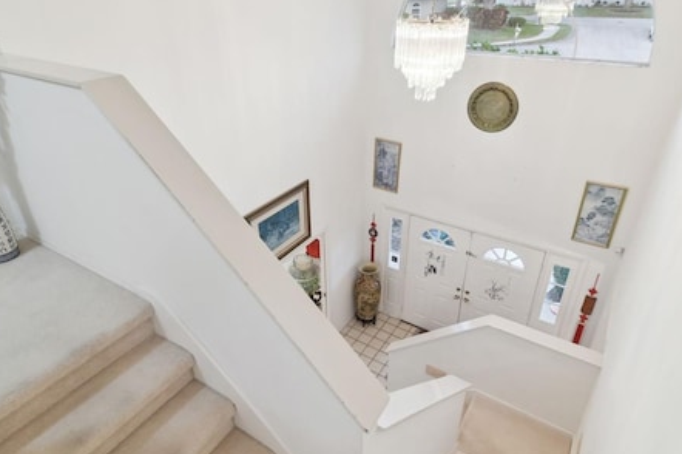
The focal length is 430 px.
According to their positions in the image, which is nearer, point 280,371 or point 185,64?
point 280,371

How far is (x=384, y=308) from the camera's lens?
6.60m

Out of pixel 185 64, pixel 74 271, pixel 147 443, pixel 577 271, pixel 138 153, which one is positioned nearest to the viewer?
pixel 138 153

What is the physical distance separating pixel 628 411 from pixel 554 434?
224 cm

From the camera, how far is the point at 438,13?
4682 mm

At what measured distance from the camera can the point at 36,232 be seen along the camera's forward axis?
2.26 m

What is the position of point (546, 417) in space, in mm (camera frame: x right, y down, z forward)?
(1889, 1745, 3996)

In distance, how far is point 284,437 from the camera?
178 cm

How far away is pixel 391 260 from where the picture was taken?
6.21m

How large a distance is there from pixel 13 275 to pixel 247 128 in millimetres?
2184

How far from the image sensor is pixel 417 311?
6314mm

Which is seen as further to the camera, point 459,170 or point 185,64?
point 459,170

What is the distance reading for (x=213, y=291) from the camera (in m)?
1.56

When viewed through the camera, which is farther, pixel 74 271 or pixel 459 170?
pixel 459 170

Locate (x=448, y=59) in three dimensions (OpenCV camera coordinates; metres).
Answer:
(0.79, -1.24, 3.21)

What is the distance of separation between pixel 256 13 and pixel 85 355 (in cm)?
292

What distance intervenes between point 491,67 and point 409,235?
2.33 metres

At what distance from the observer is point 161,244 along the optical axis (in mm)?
1625

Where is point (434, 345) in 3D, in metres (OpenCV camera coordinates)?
(0.90, 1.14, 4.22)

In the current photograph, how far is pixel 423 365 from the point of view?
4401 millimetres

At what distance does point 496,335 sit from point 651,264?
1632mm

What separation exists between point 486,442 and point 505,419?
1.17 ft

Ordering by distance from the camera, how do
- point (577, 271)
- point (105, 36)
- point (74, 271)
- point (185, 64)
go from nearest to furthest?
1. point (74, 271)
2. point (105, 36)
3. point (185, 64)
4. point (577, 271)
